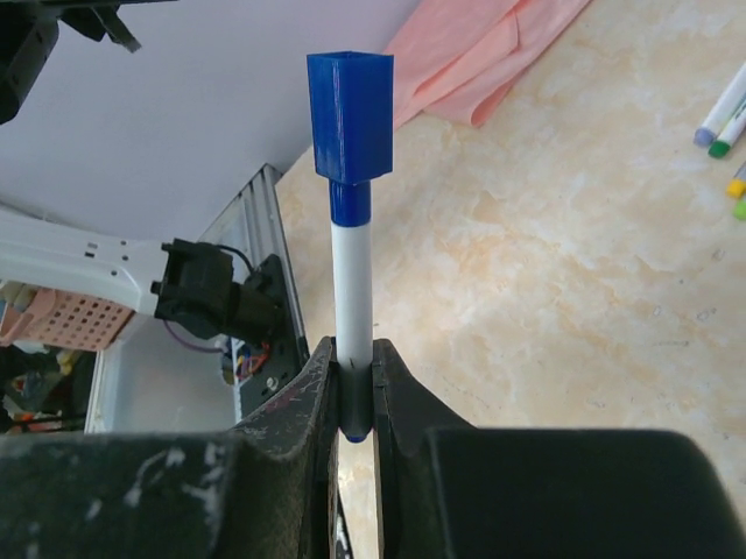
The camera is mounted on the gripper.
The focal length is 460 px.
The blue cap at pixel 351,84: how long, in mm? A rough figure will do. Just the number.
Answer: 23
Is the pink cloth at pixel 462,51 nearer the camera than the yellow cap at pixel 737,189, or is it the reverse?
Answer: yellow cap
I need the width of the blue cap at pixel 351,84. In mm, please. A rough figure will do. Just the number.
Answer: 16
